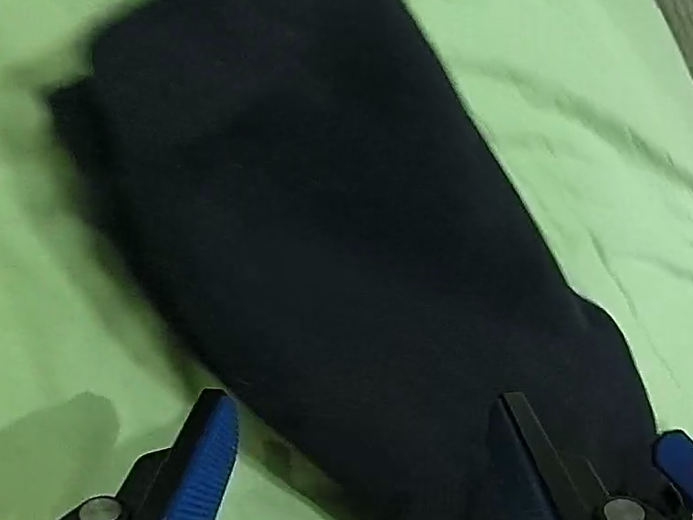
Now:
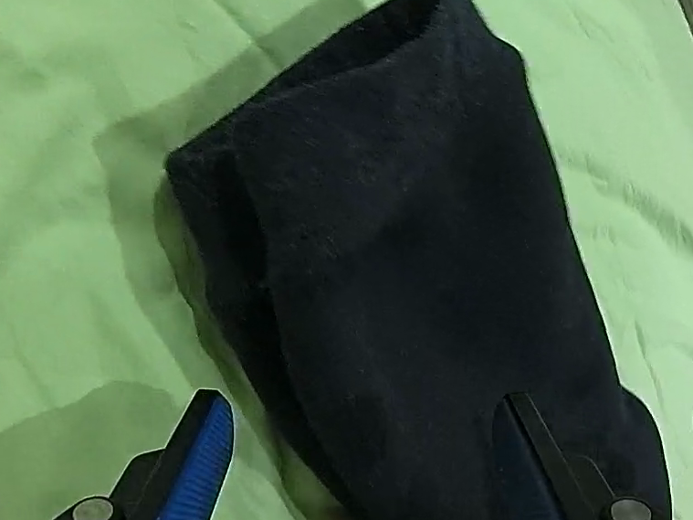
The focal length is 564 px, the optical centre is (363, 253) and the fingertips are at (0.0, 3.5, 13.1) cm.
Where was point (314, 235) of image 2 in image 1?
[164, 135]
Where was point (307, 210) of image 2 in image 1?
[157, 113]
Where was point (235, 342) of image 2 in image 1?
[124, 254]
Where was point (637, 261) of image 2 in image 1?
[585, 172]
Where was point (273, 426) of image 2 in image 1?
[170, 338]
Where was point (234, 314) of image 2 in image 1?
[108, 219]
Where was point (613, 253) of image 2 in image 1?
[553, 163]
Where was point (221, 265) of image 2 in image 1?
[95, 176]
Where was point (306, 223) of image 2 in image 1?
[156, 125]
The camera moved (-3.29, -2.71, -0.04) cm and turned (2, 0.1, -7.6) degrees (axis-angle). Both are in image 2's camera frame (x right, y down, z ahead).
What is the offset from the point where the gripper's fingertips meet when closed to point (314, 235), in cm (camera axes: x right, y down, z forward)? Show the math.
Match in image 1: (164, 135)
Lens distortion: too large to triangulate
Depth ≈ 14.2 cm
Right of the camera = (x - centre x) * depth / focal length = (314 - 363) * 14.2 / 564 = -1.2 cm
Down from the camera = (y - centre y) * depth / focal length = (235 - 253) * 14.2 / 564 = -0.5 cm
Offset = (right, down, depth) - fingertips = (-1.2, -0.5, 14.2) - (0.0, 3.5, 13.1) = (-1.2, -4.0, 1.1) cm
Between the fingers? no
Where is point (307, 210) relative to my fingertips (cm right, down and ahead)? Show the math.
Match in image 1: (157, 113)
Lens distortion: too large to triangulate
Depth ≈ 14.2 cm
Right of the camera = (x - centre x) * depth / focal length = (307 - 363) * 14.2 / 564 = -1.4 cm
Down from the camera = (y - centre y) * depth / focal length = (210 - 253) * 14.2 / 564 = -1.1 cm
Offset = (right, down, depth) - fingertips = (-1.4, -1.1, 14.2) - (0.0, 3.5, 13.1) = (-1.4, -4.6, 1.1) cm
Between the fingers? no
